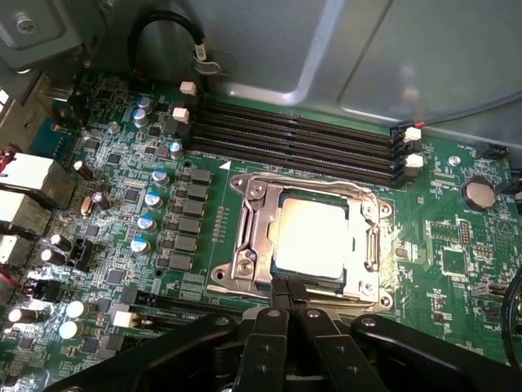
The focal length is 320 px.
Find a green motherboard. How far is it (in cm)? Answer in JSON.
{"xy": [457, 245], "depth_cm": 19.9}
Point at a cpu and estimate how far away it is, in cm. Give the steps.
Position in the image: (315, 237)
Edges: (303, 274), (317, 202)
Size in pixels = sqrt((317 - 303)**2 + (274 - 202)**2) = 73 px
Physical size ~ 4.3 cm
Depth = focal length * physical size / size in pixels = 320 * 4.3 / 73 = 18.8 cm
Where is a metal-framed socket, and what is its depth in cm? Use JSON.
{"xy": [245, 245], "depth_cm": 17.7}
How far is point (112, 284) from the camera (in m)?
0.17
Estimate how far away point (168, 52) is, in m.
0.19
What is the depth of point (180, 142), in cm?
19.7
